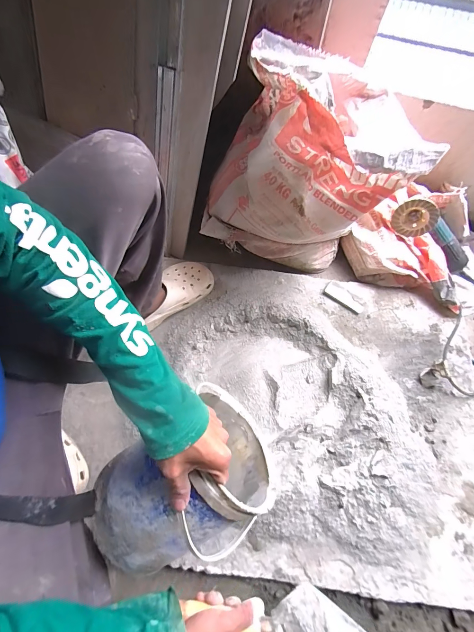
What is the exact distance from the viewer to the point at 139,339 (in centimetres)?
31.9

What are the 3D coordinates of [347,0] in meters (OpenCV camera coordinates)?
(0.202, -0.576, 0.541)

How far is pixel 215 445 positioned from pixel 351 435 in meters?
0.41

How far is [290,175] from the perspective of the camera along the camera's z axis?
22.08 inches

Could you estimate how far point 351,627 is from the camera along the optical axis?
0.45 metres

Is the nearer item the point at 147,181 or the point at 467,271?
the point at 147,181

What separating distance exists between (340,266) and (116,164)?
67.5cm

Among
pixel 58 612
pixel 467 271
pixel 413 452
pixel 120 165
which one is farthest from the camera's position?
pixel 467 271

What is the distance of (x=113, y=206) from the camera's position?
0.32 m

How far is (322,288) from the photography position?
0.79 metres

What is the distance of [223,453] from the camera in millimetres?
325

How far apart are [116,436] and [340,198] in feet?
2.12

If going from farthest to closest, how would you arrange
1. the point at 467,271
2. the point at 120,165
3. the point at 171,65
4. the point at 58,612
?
the point at 467,271
the point at 171,65
the point at 58,612
the point at 120,165

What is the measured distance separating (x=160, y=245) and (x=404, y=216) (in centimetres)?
60.1

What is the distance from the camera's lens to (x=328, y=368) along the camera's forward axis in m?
0.70

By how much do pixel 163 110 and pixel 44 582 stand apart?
776 millimetres

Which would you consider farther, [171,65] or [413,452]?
[413,452]

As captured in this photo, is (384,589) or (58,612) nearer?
(58,612)

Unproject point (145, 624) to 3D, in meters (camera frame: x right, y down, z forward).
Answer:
(-0.107, 0.358, 0.364)

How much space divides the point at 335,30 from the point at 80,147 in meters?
0.59

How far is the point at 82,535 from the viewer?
393 millimetres

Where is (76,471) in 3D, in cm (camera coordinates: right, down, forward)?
(-31.0, 29.8, 58.8)

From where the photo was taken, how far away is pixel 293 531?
1.942 feet
